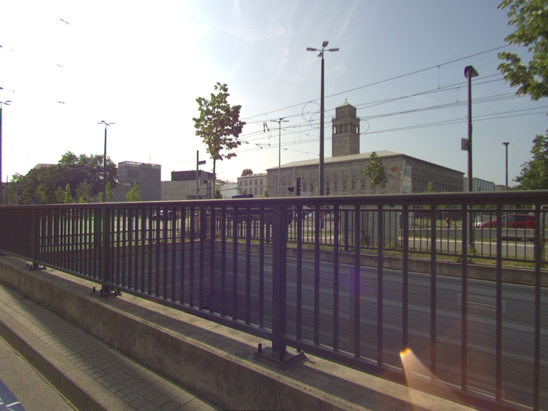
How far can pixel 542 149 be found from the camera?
19548 millimetres

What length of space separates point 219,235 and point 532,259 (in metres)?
9.48

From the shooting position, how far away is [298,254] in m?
8.88

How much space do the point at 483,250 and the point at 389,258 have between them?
3.04m

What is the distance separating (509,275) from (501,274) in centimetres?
12

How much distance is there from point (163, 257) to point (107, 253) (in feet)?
5.48

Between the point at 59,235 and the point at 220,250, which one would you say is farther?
the point at 220,250

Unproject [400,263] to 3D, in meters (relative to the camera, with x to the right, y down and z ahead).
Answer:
(2.66, 1.20, 7.38)

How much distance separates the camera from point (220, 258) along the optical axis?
1059cm

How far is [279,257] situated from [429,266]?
3.66 m

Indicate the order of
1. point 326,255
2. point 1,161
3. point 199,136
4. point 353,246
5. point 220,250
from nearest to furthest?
1. point 326,255
2. point 353,246
3. point 220,250
4. point 199,136
5. point 1,161

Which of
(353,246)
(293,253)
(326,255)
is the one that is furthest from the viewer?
(353,246)

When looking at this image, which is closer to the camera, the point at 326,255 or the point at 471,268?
the point at 471,268

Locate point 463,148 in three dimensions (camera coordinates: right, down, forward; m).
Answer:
(4.76, -1.39, 8.88)

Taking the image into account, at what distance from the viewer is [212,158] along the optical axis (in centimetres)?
1292

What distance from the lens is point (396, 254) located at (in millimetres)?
8972

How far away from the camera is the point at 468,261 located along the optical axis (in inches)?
308

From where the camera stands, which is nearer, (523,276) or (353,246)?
(523,276)

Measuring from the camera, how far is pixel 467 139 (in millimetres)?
8890

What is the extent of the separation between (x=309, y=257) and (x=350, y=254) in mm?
1135

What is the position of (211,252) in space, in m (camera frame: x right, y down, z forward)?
(-2.04, 1.49, 10.93)

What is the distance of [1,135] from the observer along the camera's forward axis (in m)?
40.1

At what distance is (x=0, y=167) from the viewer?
40.0 meters
